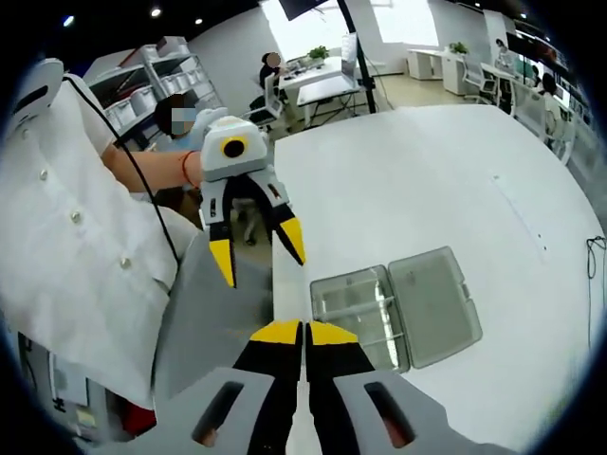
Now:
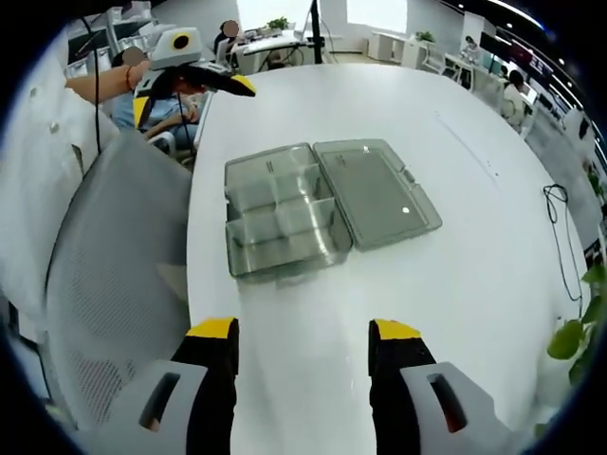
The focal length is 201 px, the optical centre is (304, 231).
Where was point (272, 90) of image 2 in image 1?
[332, 158]
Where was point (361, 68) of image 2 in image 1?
[414, 113]
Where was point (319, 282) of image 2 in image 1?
hidden
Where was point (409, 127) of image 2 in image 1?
[470, 206]
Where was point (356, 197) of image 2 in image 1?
[420, 318]
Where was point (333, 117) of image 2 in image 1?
[400, 202]
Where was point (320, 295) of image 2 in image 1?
hidden
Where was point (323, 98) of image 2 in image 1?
[387, 171]
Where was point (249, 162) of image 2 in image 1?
[330, 281]
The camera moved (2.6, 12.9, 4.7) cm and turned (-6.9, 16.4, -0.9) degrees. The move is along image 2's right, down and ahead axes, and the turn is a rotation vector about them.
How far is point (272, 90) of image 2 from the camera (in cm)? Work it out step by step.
Same point in image 1: (332, 158)
Lens distortion: too large to triangulate
Depth ≈ 46.2 cm
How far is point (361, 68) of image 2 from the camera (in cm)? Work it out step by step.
Same point in image 1: (414, 113)
Lens distortion: too large to triangulate
Depth ≈ 56.5 cm
